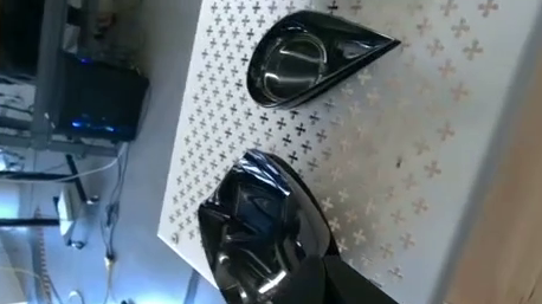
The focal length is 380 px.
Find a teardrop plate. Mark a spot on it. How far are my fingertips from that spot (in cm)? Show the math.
Where the fingertips would meet: at (328, 277), depth ≈ 11.0 cm
Teardrop plate: at (308, 59), depth ≈ 18.8 cm
Forward = object depth - fingertip depth = 18.8 - 11.0 = 7.8 cm
Right of the fingertips ≈ -0.2 cm
Down from the fingertips ≈ -9.3 cm
Straight-line distance = √(forward² + right² + down²) = √(7.8² + (-0.2)² + (-9.3)²) = 12.1 cm
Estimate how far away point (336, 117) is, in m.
0.191
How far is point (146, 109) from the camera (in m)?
2.509
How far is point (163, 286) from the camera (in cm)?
233.3
